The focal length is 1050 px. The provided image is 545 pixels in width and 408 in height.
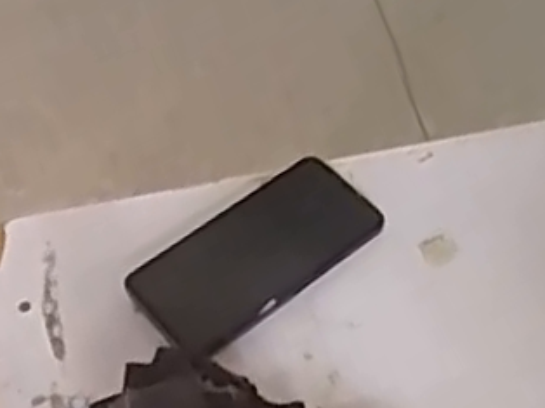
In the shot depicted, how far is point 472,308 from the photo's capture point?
0.684 meters

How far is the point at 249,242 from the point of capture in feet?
2.308

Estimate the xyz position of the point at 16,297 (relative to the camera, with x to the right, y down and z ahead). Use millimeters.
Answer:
(-169, 62, 698)

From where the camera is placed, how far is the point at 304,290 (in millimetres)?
690

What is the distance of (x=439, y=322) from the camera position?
2.237ft

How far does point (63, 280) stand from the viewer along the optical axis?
27.86 inches

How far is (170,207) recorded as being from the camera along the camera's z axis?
2.417ft

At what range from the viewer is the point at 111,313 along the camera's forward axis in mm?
683

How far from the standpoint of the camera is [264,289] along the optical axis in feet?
2.232

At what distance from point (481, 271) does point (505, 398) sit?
0.294 feet

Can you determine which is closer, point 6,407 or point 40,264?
point 6,407

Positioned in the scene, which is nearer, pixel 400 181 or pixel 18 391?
pixel 18 391

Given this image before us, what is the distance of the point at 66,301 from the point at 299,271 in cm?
15.3

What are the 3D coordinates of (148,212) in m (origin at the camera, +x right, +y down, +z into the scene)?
(-0.086, 0.006, 0.735)

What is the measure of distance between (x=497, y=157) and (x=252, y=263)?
0.622 feet

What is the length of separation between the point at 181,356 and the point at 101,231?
17.4 centimetres

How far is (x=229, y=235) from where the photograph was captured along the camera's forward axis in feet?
2.320

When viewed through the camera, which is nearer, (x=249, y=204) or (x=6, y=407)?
(x=6, y=407)

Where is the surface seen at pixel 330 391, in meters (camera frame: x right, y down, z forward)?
(0.035, 0.114, 0.648)

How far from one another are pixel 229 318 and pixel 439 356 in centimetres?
13.4

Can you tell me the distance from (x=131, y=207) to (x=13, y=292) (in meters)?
0.098
